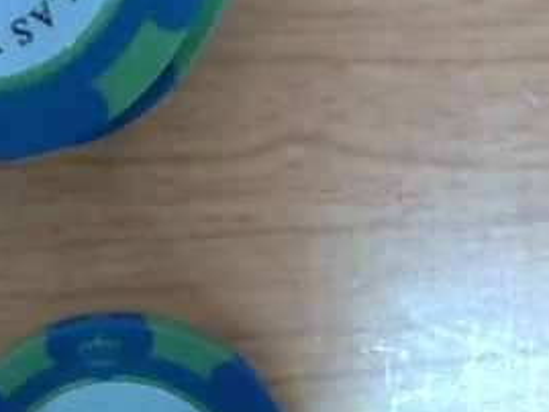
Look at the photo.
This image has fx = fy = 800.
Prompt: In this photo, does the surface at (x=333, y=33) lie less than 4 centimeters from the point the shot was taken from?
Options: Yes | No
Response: No

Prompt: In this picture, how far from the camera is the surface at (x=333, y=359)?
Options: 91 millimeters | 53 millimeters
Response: 91 millimeters

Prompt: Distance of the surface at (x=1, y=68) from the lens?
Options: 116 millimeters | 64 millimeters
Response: 64 millimeters

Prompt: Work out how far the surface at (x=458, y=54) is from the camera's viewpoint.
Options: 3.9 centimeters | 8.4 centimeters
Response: 8.4 centimeters

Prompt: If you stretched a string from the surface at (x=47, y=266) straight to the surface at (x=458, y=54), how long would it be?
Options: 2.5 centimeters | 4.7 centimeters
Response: 4.7 centimeters

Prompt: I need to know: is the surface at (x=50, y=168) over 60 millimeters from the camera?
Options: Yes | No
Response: Yes

